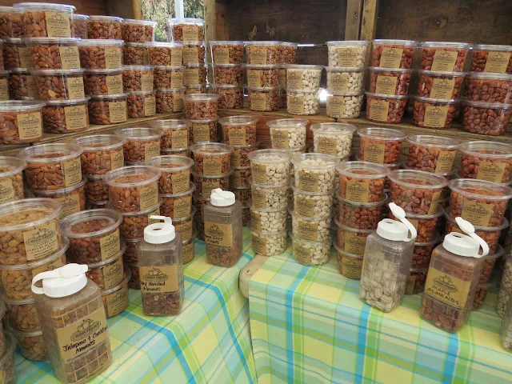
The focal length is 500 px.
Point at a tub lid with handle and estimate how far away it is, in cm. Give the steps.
Pixel: (61, 281)
Edges: (32, 288), (86, 276)
Size in pixels = sqrt((86 - 32)**2 + (288 - 276)**2) = 55 px
Real size ~ 8.3 cm
Distance = focal length * real size / size in pixels = 500 * 8.3 / 55 = 75.5 cm
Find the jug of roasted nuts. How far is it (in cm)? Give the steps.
Pixel: (454, 278)
Edges: (439, 327), (469, 222)
Size in pixels = sqrt((469 - 439)**2 + (327 - 222)**2) = 109 px
Real size ~ 19.2 cm
Distance = focal length * real size / size in pixels = 500 * 19.2 / 109 = 88.1 cm
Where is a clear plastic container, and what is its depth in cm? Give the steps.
Pixel: (52, 166)
Edges: (26, 166), (80, 164)
Size in pixels = sqrt((80 - 26)**2 + (166 - 164)**2) = 54 px
Real size ~ 10.1 cm
Distance = focal length * real size / size in pixels = 500 * 10.1 / 54 = 93.5 cm
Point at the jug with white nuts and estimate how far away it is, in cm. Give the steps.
Pixel: (387, 262)
Edges: (377, 308), (399, 207)
Size in pixels = sqrt((399 - 377)**2 + (308 - 207)**2) = 103 px
Real size ~ 19.1 cm
Distance = focal length * real size / size in pixels = 500 * 19.1 / 103 = 92.7 cm
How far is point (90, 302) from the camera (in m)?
0.763
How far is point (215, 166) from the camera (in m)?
1.151
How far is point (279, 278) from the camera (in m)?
1.051
